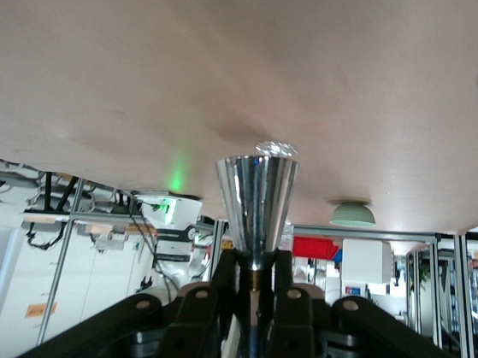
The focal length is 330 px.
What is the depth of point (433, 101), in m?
0.344
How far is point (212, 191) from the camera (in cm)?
98.8
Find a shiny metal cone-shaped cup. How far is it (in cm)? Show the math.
Position in the image: (255, 182)
Endpoints: (257, 156), (257, 269)
Apparent size = 269 - 156 = 113 px
Physical size ≈ 4.9 cm
Depth = focal length * physical size / apparent size = 330 * 4.9 / 113 = 14.3 cm
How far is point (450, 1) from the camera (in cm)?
21.5
